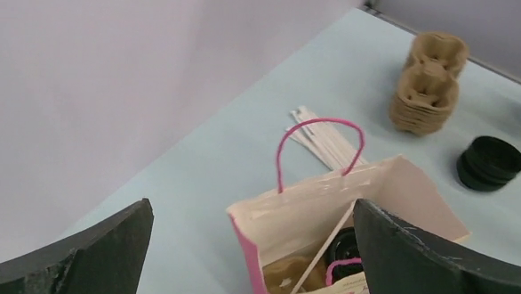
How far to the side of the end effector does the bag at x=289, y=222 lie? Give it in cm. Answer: 4.7 cm to the right
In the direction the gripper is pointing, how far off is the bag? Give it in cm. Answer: 15.2 cm
